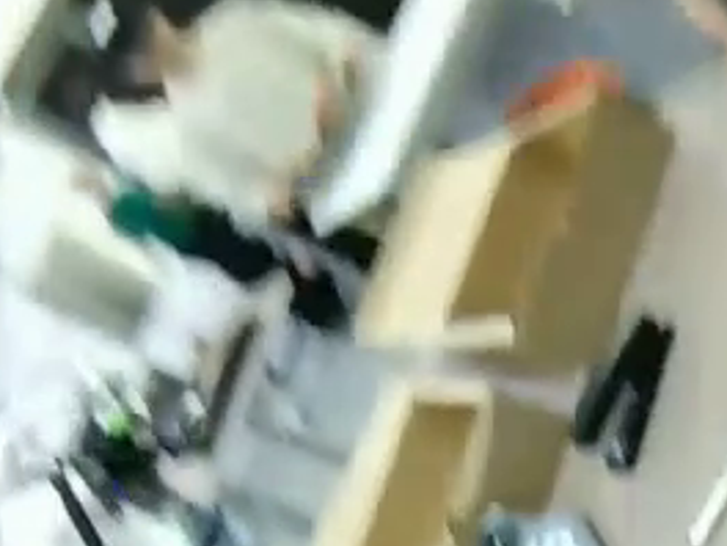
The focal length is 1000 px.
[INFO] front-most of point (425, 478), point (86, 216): point (425, 478)
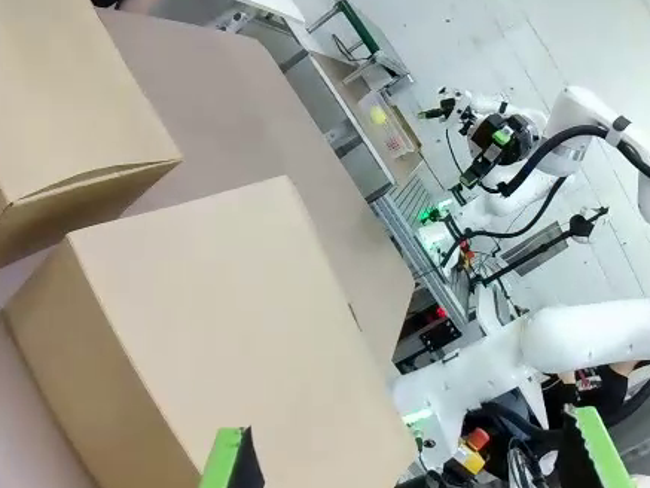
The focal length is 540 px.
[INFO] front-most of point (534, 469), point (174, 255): point (174, 255)
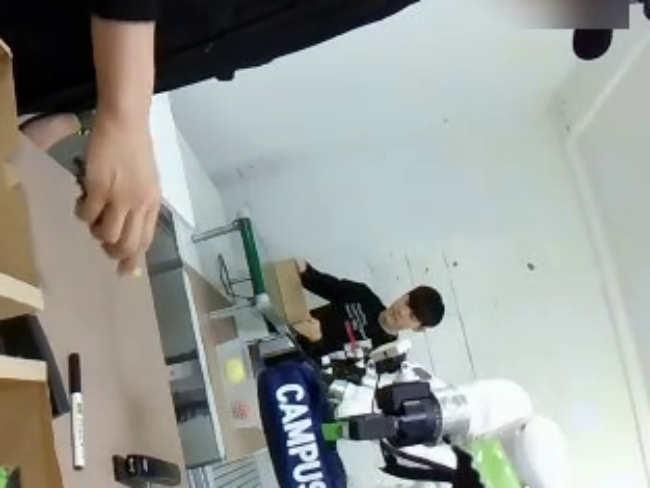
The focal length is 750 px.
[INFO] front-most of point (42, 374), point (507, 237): point (42, 374)
